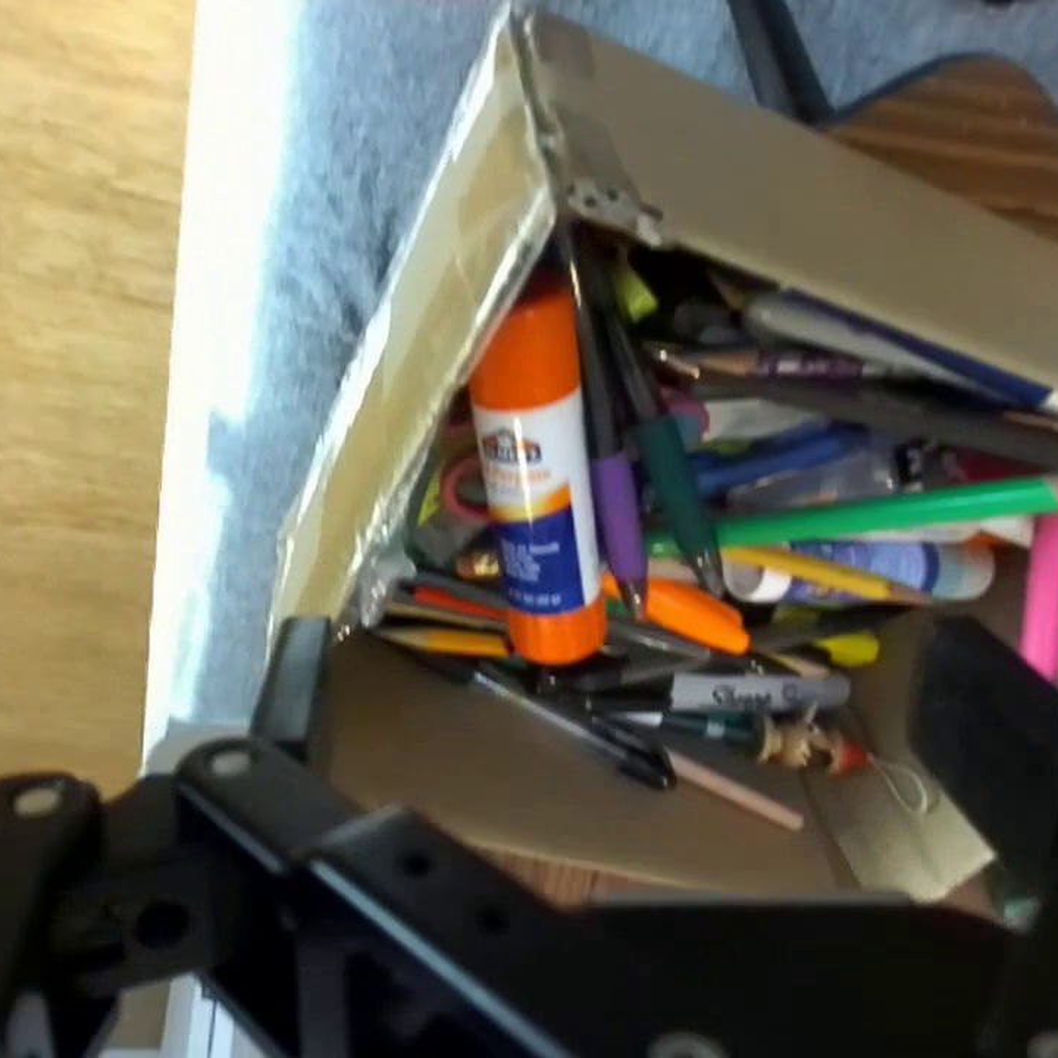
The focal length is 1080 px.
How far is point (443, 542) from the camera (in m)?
0.32
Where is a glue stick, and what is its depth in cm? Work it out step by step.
Location: (532, 470)
Edges: (483, 483), (590, 472)
Size in the image = √((590 − 483)² + (483 − 472)²) = 108 px
Physical size ≈ 2.6 cm
Depth = focal length × physical size / size in the image = 1080 × 2.6 / 108 = 26.0 cm
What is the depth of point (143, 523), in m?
1.65
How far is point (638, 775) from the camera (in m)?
0.37
